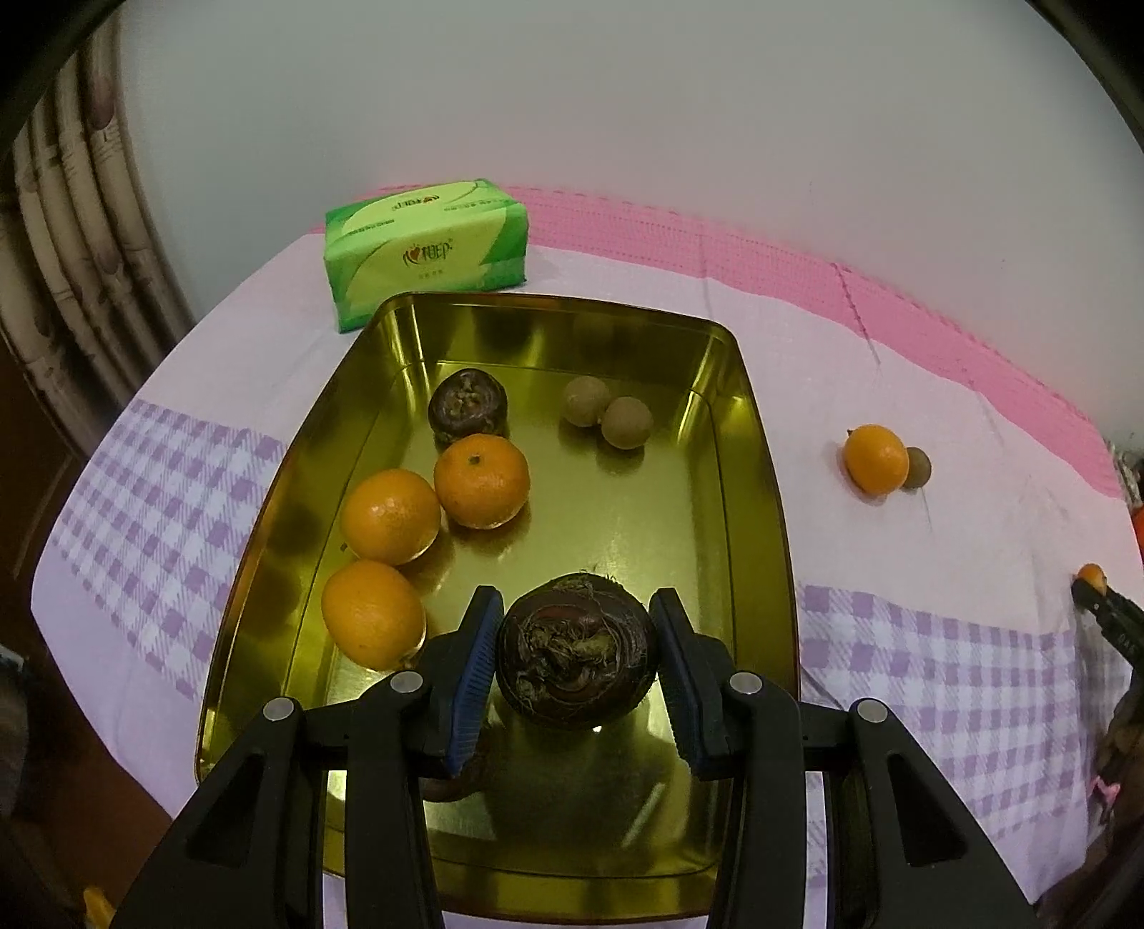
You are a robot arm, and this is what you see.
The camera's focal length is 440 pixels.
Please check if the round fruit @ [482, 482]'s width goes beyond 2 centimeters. Yes
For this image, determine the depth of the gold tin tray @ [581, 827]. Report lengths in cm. 11.8 centimeters
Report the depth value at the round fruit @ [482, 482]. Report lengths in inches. 6.4 inches
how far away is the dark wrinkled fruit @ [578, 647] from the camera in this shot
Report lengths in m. 0.092 meters
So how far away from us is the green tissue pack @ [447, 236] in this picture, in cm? 23.3 centimeters
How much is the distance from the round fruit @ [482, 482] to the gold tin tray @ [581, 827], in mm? 132 millimeters
